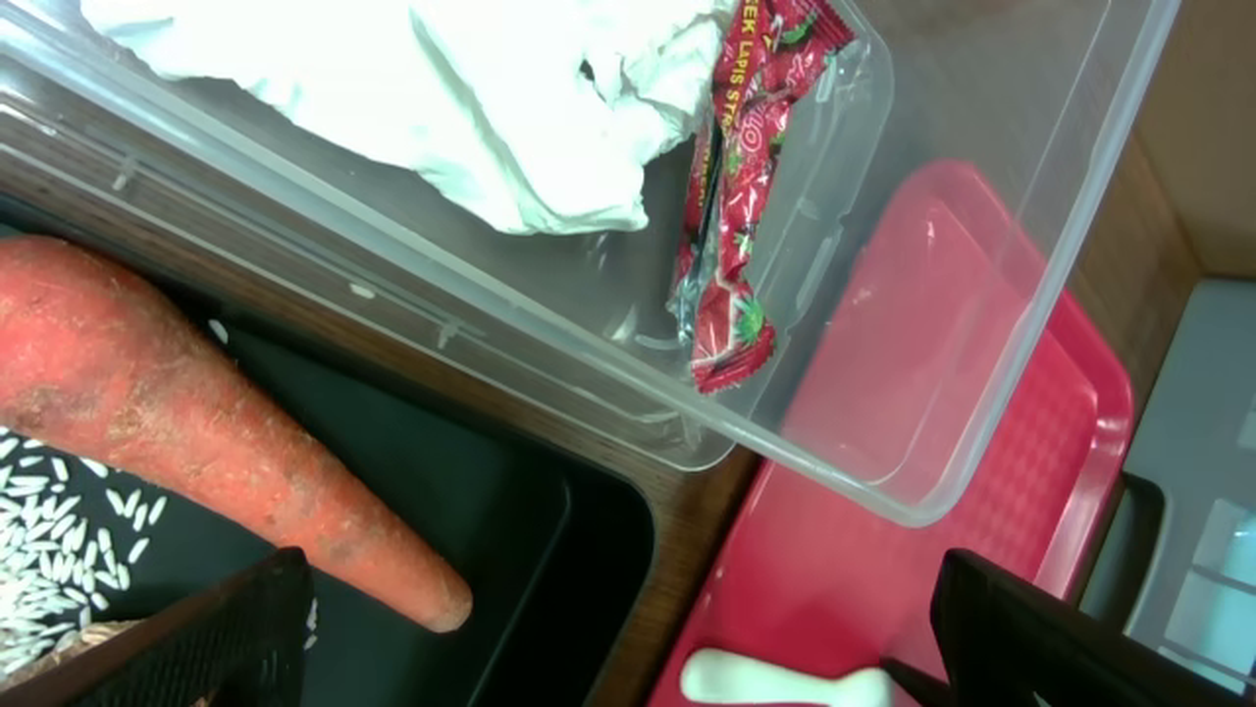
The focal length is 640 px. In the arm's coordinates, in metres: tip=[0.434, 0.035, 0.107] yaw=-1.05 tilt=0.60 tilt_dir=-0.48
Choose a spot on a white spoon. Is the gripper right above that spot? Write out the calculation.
White spoon: at (727, 678)
Where the gripper would land: (435, 418)
Gap right in the picture ≈ 0.119 m
Gap up in the picture ≈ -0.128 m
Picture right, in the arm's axes = (cos(yaw), sin(yaw)) = (cos(-1.05), sin(-1.05)) = (0.498, -0.867)
Picture up, in the arm's axes = (-sin(yaw), cos(yaw)) = (0.867, 0.498)
Move = gap right · picture right + gap up · picture up = 0.119 · (0.498, -0.867) + (-0.128) · (0.867, 0.498) = (-0.052, -0.167) m
Goal = tip + move = (0.434, 0.035) + (-0.052, -0.167) = (0.382, -0.132) m
Distance to move = √((-0.052)² + (-0.167)²) = 0.175 m
Lined up (within 0.02 m)? 0.175 ≥ 0.02, so no
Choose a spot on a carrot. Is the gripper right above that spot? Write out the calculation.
Carrot: at (124, 389)
Where the gripper would land: (435, 418)
Gap right in the picture ≈ -0.069 m
Gap up in the picture ≈ 0.020 m
Picture right, in the arm's axes = (cos(yaw), sin(yaw)) = (cos(-1.05), sin(-1.05)) = (0.498, -0.867)
Picture up, in the arm's axes = (-sin(yaw), cos(yaw)) = (0.867, 0.498)
Move = gap right · picture right + gap up · picture up = -0.069 · (0.498, -0.867) + 0.020 · (0.867, 0.498) = (-0.017, 0.070) m
Goal = tip + move = (0.434, 0.035) + (-0.017, 0.070) = (0.417, 0.105) m
Distance to move = √((-0.017)² + 0.070²) = 0.072 m
Lined up (within 0.02 m)? 0.072 ≥ 0.02, so no
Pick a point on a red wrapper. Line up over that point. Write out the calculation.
Red wrapper: at (782, 42)
Where the gripper would land: (435, 418)
Gap right in the picture ≈ 0.097 m
Gap up in the picture ≈ 0.113 m
Picture right, in the arm's axes = (cos(yaw), sin(yaw)) = (cos(-1.05), sin(-1.05)) = (0.498, -0.867)
Picture up, in the arm's axes = (-sin(yaw), cos(yaw)) = (0.867, 0.498)
Move = gap right · picture right + gap up · picture up = 0.097 · (0.498, -0.867) + 0.113 · (0.867, 0.498) = (0.146, -0.028) m
Goal = tip + move = (0.434, 0.035) + (0.146, -0.028) = (0.580, 0.007) m
Distance to move = √(0.146² + (-0.028)²) = 0.149 m
Lined up before the move (within 0.02 m)? 0.149 ≥ 0.02, so no
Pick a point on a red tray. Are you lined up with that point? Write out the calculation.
Red tray: at (813, 599)
Where the gripper would land: (435, 418)
Gap right in the picture ≈ 0.172 m
Gap up in the picture ≈ -0.108 m
Picture right, in the arm's axes = (cos(yaw), sin(yaw)) = (cos(-1.05), sin(-1.05)) = (0.498, -0.867)
Picture up, in the arm's axes = (-sin(yaw), cos(yaw)) = (0.867, 0.498)
Move = gap right · picture right + gap up · picture up = 0.172 · (0.498, -0.867) + (-0.108) · (0.867, 0.498) = (-0.008, -0.203) m
Goal = tip + move = (0.434, 0.035) + (-0.008, -0.203) = (0.426, -0.168) m
Distance to move = √((-0.008)² + (-0.203)²) = 0.203 m
Lined up (within 0.02 m)? 0.203 ≥ 0.02, so no
